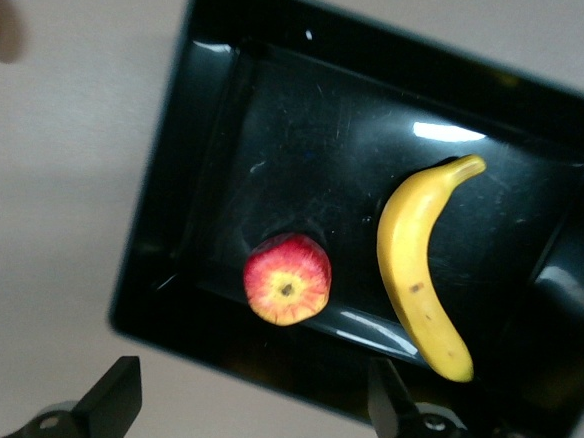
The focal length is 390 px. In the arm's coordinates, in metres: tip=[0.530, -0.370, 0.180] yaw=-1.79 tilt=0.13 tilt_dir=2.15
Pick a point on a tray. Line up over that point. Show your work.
Tray: pixel (286, 118)
Where the gripper would land: (280, 285)
Offset right in the picture: about 0.002 m
Offset up in the picture: about 0.126 m
Picture right, in the arm's axes = (cos(yaw), sin(yaw)) = (cos(-1.79), sin(-1.79)) = (-0.217, -0.976)
Picture up, in the arm's axes = (-sin(yaw), cos(yaw)) = (0.976, -0.217)
Move = offset right * picture right + offset up * picture up = 0.002 * (-0.217, -0.976) + 0.126 * (0.976, -0.217) = (0.123, -0.029) m
New position = tip + move = (0.530, -0.370) + (0.123, -0.029) = (0.653, -0.399) m
Length of the move = sqrt(0.123^2 + (-0.029)^2) = 0.126 m
Lined up before moving (within 0.02 m)? 0.126 >= 0.02, so no
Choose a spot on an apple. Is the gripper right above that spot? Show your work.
Apple: pixel (288, 279)
Where the gripper would land: (280, 285)
Offset right in the picture: about 0.006 m
Offset up in the picture: about 0.004 m
Picture right, in the arm's axes = (cos(yaw), sin(yaw)) = (cos(-1.79), sin(-1.79)) = (-0.217, -0.976)
Picture up, in the arm's axes = (-sin(yaw), cos(yaw)) = (0.976, -0.217)
Move = offset right * picture right + offset up * picture up = 0.006 * (-0.217, -0.976) + 0.004 * (0.976, -0.217) = (0.003, -0.007) m
New position = tip + move = (0.530, -0.370) + (0.003, -0.007) = (0.533, -0.377) m
Length of the move = sqrt(0.003^2 + (-0.007)^2) = 0.008 m
Lined up (within 0.02 m)? 0.008 < 0.02, so yes
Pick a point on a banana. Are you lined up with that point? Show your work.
Banana: pixel (417, 273)
Where the gripper would land: (280, 285)
Offset right in the picture: about 0.105 m
Offset up in the picture: about 0.003 m
Picture right, in the arm's axes = (cos(yaw), sin(yaw)) = (cos(-1.79), sin(-1.79)) = (-0.217, -0.976)
Picture up, in the arm's axes = (-sin(yaw), cos(yaw)) = (0.976, -0.217)
Move = offset right * picture right + offset up * picture up = 0.105 * (-0.217, -0.976) + 0.003 * (0.976, -0.217) = (-0.020, -0.103) m
New position = tip + move = (0.530, -0.370) + (-0.020, -0.103) = (0.510, -0.473) m
Length of the move = sqrt((-0.020)^2 + (-0.103)^2) = 0.105 m
Lined up (within 0.02 m)? 0.105 >= 0.02, so no
